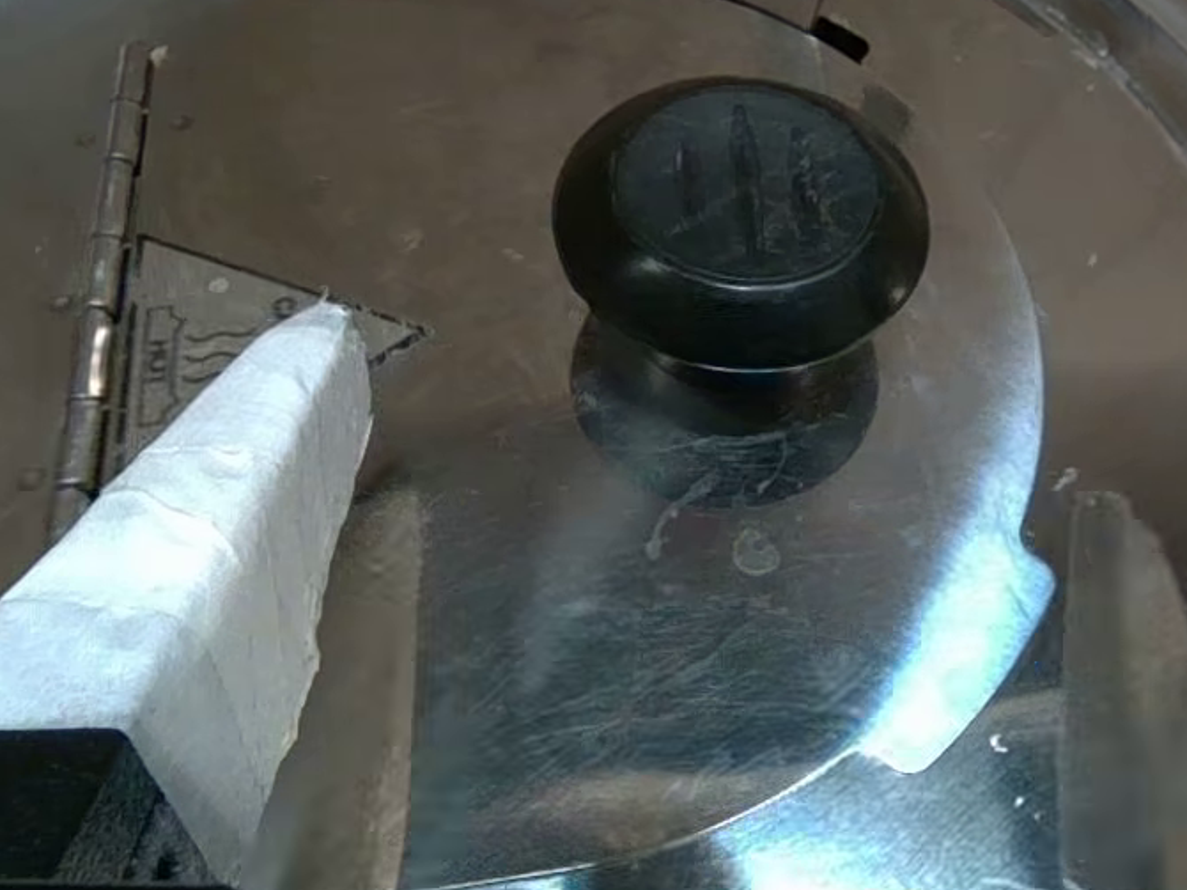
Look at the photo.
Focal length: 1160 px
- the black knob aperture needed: 43 mm
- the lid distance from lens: 127 mm
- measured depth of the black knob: 128 mm
